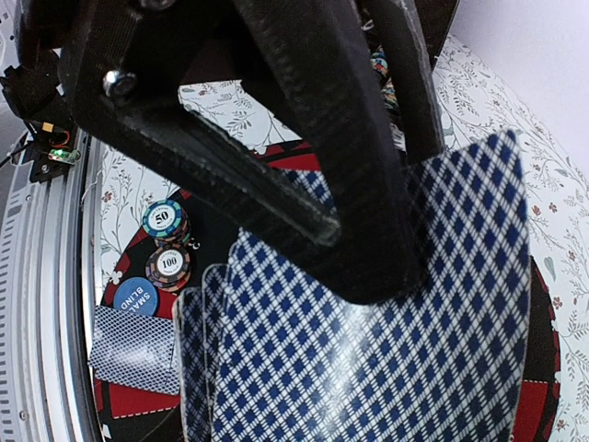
Estimate how far from the lens the surface at (119,412) is. Answer: 210 mm.
Please tell me the depth of the surface at (340,33) as seen from the camera. Answer: 33 mm.
I need the actual distance from the surface at (340,33) to the surface at (113,238), not the on-screen one. Answer: 335 mm.
Tell me how far into the scene the surface at (85,115) sits, measured from the camera. Answer: 55 mm.
How far off is the surface at (235,227) from whoever took this picture? Answer: 306 mm.
Which is closest to the camera between the surface at (113,238) and the surface at (120,342)? Answer: The surface at (120,342).
I want to know how far the surface at (563,206) is from the surface at (235,227). Answer: 448 mm.
Can you tell if the surface at (563,206) is more than 800 mm away from the camera? Write 1 for yes and 0 for no. Answer: 0
